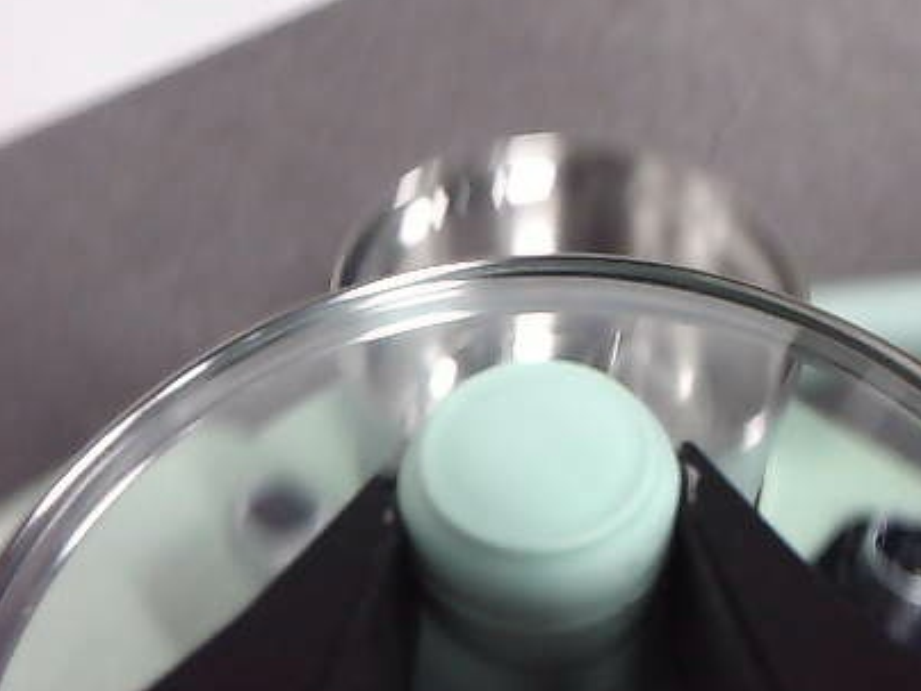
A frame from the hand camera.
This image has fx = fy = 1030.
From the camera's viewpoint, would 'go right of the mint-green knob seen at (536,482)' be a good hint for finding the lid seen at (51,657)?
Options: yes | no
no
Would the mint-green knob have a smaller row number than the lid in an image array where row 0 is the top?
Options: yes | no
yes
From the camera's view, would pushing the mint-green knob on its left side make it slide toward the lid?
Options: no | yes
no
